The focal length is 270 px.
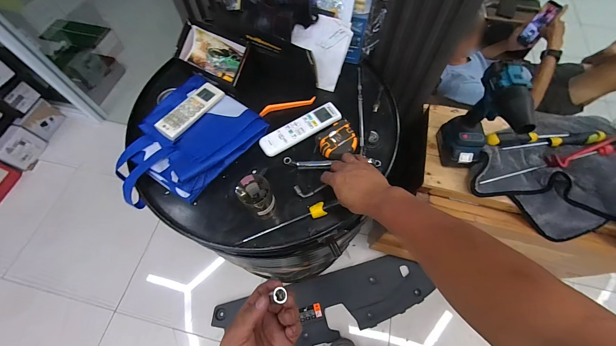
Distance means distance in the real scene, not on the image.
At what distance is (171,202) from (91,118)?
148.6 centimetres

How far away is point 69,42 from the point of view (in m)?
1.81

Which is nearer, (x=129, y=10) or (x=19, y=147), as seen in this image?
(x=19, y=147)

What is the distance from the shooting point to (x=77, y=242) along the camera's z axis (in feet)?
4.64

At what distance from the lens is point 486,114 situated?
555 mm

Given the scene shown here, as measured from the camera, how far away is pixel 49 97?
1556 millimetres

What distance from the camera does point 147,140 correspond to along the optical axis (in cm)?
55.4

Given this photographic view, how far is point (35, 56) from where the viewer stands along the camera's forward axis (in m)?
1.29

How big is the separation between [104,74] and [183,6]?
1410mm

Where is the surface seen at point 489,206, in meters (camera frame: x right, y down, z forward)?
(0.463, 0.086, 0.689)

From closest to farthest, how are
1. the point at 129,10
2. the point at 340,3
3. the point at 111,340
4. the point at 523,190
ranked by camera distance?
1. the point at 340,3
2. the point at 523,190
3. the point at 111,340
4. the point at 129,10

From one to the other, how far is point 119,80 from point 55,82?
19.16 inches

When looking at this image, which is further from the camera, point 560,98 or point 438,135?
point 560,98

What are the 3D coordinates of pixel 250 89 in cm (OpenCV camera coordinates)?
(-13.6, -20.0, 64.4)

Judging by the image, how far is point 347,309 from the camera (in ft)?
3.99

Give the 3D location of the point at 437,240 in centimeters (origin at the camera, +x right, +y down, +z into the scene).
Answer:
(14.8, 7.7, 30.8)

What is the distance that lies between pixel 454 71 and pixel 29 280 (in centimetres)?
214.8

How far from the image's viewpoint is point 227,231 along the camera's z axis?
503mm

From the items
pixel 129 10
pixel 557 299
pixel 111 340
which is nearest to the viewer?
pixel 557 299

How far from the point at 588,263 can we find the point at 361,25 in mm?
849

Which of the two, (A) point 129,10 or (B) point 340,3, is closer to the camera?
(B) point 340,3

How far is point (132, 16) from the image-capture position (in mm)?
1933

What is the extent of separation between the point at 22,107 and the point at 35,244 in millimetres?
746
